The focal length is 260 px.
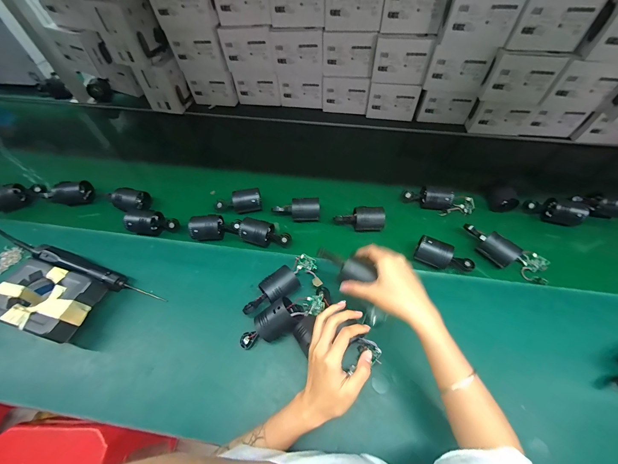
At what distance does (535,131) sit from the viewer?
2.703ft

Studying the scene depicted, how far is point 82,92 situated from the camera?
0.996m

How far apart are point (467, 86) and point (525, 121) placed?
220mm

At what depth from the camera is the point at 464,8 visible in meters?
0.615

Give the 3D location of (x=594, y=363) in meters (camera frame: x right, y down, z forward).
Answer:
(0.509, 0.235, 0.468)

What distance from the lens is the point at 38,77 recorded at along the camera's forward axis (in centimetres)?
103.4

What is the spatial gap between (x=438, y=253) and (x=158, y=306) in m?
0.602

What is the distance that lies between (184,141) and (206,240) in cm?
63.1

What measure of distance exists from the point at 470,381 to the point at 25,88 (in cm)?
170.7

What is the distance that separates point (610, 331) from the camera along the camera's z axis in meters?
0.491

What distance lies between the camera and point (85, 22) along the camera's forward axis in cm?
76.8

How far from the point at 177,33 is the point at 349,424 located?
106.1cm

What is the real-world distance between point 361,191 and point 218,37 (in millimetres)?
623

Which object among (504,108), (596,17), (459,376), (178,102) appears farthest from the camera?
(178,102)

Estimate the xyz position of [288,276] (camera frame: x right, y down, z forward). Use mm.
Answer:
(-40, 87, 507)

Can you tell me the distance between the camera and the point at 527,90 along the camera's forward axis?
716 mm

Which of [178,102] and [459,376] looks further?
[178,102]

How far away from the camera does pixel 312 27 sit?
741 mm

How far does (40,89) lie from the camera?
1022 millimetres

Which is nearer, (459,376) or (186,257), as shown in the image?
(459,376)

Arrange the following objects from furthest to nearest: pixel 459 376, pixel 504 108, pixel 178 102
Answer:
pixel 178 102, pixel 504 108, pixel 459 376

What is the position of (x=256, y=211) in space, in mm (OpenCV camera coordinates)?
(-135, -51, 666)

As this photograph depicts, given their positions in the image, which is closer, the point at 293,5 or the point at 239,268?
the point at 239,268
